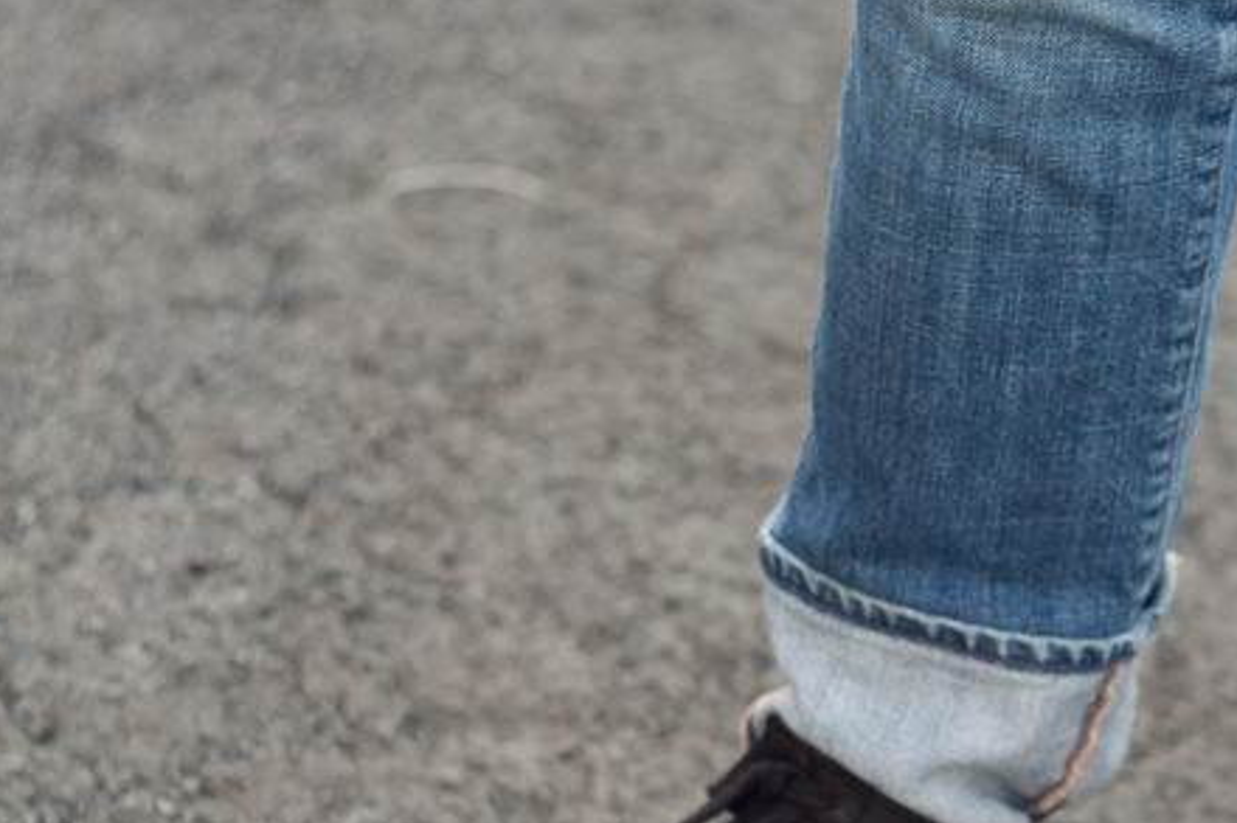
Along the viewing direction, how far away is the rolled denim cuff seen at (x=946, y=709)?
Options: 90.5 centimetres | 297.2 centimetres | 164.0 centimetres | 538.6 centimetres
164.0 centimetres
